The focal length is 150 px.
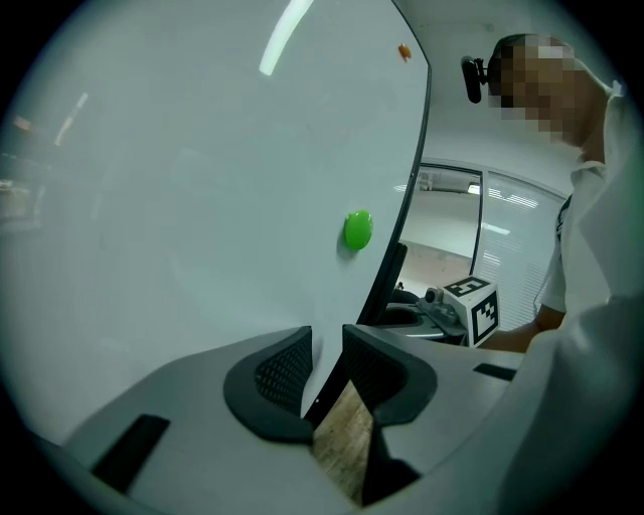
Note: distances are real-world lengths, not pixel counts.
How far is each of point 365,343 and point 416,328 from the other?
10.8cm

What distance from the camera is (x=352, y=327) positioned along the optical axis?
10.2cm

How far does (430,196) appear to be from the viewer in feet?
8.204

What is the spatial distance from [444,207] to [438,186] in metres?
0.428

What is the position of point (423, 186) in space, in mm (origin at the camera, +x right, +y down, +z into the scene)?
(1924, -1300, 2436)

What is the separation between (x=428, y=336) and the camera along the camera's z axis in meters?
0.133

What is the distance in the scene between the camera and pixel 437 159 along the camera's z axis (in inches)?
42.77

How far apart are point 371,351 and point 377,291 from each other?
100mm

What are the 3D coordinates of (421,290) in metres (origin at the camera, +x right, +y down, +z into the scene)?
(2.009, 0.716, 2.721)

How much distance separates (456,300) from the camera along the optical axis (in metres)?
0.142

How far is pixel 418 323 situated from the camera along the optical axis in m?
0.159

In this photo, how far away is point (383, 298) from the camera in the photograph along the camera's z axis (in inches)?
6.75

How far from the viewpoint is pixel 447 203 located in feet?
7.507

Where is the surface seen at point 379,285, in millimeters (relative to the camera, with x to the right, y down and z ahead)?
(69, 36, 171)

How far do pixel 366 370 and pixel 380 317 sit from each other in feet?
0.326

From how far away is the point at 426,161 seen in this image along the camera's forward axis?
45.49 inches
